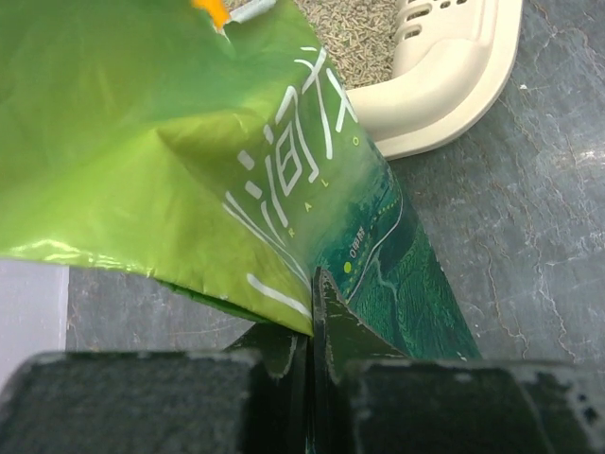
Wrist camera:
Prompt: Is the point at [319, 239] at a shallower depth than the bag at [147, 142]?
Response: No

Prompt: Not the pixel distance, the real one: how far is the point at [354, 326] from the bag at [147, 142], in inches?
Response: About 2.3 inches

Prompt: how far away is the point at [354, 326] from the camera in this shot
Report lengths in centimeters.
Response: About 9.3 centimeters

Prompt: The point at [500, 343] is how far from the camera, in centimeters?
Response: About 28.1 centimeters

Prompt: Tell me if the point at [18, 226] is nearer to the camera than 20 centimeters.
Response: Yes

